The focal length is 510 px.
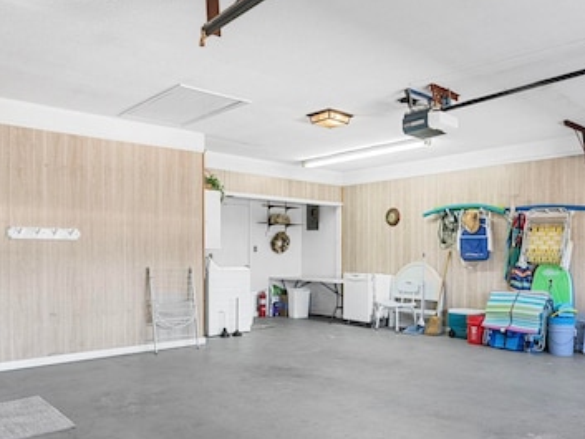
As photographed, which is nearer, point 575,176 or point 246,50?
point 246,50

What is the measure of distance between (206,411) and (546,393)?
3084 mm

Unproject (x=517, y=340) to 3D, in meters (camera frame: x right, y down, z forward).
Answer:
(3.08, 1.65, 6.63)

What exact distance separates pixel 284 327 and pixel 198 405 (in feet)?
15.4

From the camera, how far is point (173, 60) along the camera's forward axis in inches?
184

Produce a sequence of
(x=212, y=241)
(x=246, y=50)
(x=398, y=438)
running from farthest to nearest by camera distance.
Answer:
(x=212, y=241) > (x=246, y=50) > (x=398, y=438)

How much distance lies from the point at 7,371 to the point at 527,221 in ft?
22.5

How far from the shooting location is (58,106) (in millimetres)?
6312

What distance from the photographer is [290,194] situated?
9.89 meters

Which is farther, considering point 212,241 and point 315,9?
point 212,241

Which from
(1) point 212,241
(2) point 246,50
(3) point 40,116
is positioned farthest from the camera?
(1) point 212,241

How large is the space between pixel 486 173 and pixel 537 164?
0.85m

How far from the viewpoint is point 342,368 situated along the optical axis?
18.6 ft

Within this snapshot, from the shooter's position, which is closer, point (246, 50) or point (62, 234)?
point (246, 50)

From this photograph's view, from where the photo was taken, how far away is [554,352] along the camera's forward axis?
627cm

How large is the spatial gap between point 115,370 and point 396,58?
14.2 ft

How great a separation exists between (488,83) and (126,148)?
446 centimetres

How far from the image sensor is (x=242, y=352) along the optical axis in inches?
263

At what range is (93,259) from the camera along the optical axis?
6514 millimetres

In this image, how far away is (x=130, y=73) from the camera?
5.07 metres

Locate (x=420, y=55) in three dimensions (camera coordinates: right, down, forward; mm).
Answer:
(1065, -1347, 4255)

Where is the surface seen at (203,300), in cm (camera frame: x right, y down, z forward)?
(-126, 118, 746)

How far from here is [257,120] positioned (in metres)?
6.59
